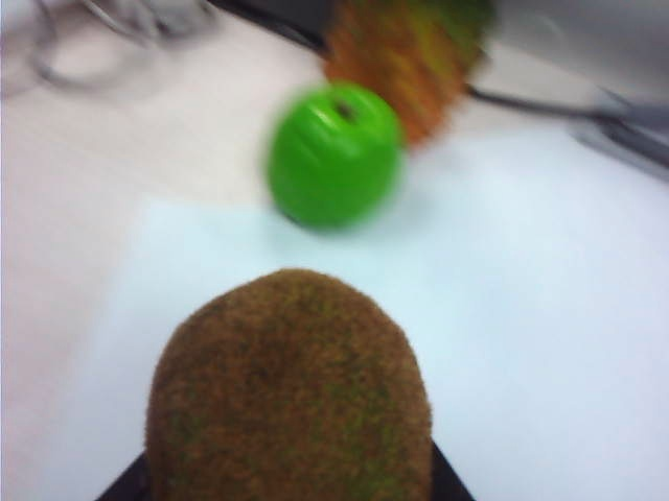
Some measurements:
- What's the distance to the spot at pixel (x=463, y=265) from the camera position? Reply in plain English.
- The estimated depth of the spot at pixel (x=463, y=265) from the camera is 27.6 centimetres.
- Is the spot at pixel (x=293, y=44) farther from the camera than the spot at pixel (x=296, y=429), or is it the other way around? Reply in plain English.
- Of the spot at pixel (x=293, y=44) and the spot at pixel (x=296, y=429), the one with the larger depth is the spot at pixel (x=293, y=44).
- Say the depth of the spot at pixel (x=258, y=38). Reply in plain English.
- The estimated depth of the spot at pixel (x=258, y=38) from the camera is 40.4 centimetres.
- the depth at the spot at pixel (x=427, y=203)? Reply in plain English.
- The spot at pixel (x=427, y=203) lies at roughly 30.5 centimetres from the camera.
- Based on this photo, what's the distance between the spot at pixel (x=157, y=340) and the spot at pixel (x=463, y=265)? Reply in plain English.
- The distance separating the spot at pixel (x=157, y=340) and the spot at pixel (x=463, y=265) is roughly 16.9 centimetres.
